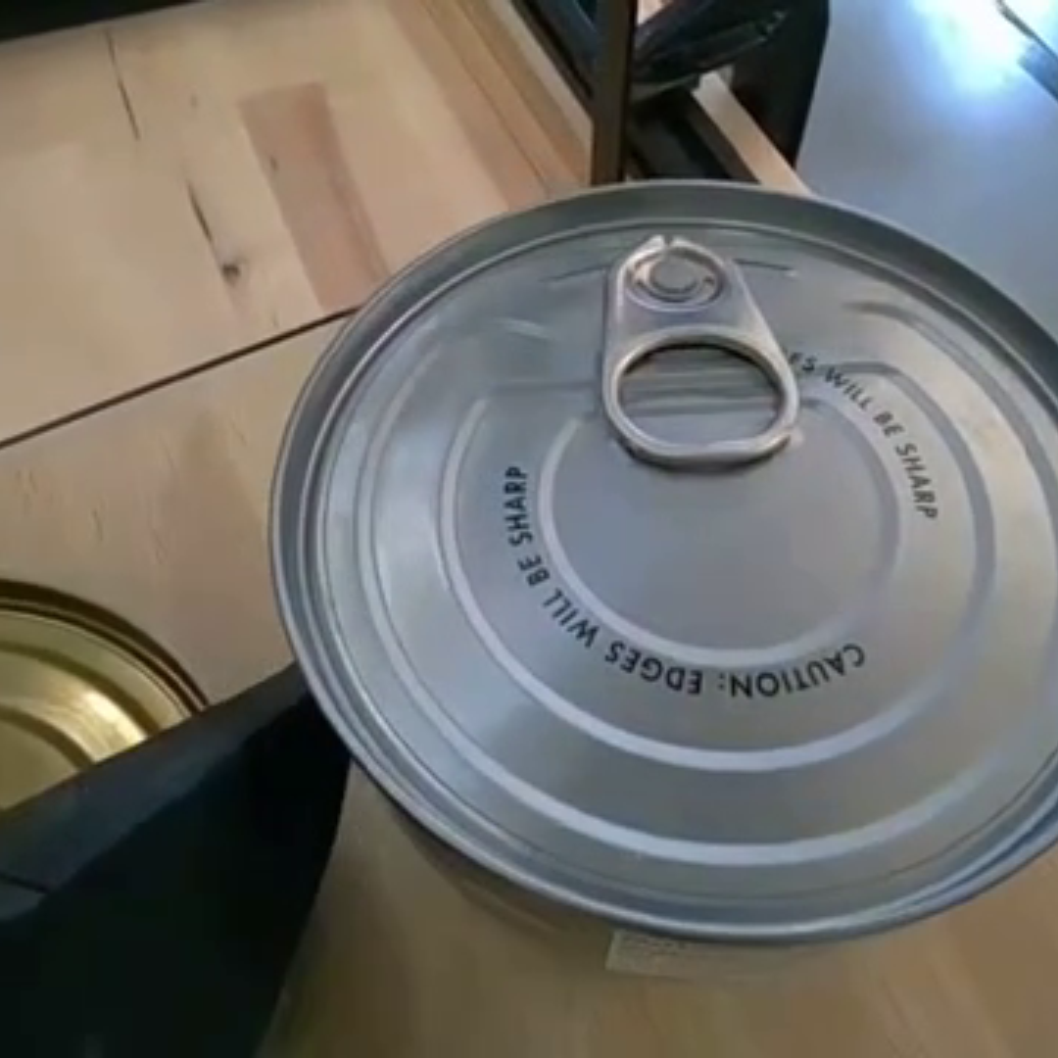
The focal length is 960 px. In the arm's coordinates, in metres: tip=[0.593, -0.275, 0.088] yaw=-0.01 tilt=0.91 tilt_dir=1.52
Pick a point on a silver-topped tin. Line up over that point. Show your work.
Silver-topped tin: pixel (718, 559)
Going straight down, the gripper lands at: (708, 692)
Gap right in the picture ≈ -0.003 m
Gap up in the picture ≈ 0.004 m
Picture right, in the arm's axes = (cos(yaw), sin(yaw)) = (cos(-0.01), sin(-0.01)) = (1.000, -0.010)
Picture up, in the arm's axes = (-sin(yaw), cos(yaw)) = (0.010, 1.000)
Move = gap right × picture right + gap up × picture up = -0.003 × (1.000, -0.010) + 0.004 × (0.010, 1.000) = (-0.003, 0.004) m
New position = tip + move = (0.593, -0.275) + (-0.003, 0.004) = (0.590, -0.271) m
Length of the move = √((-0.003)² + 0.004²) = 0.005 m
Lined up before the move (within 0.02 m)? 0.005 < 0.02, so yes
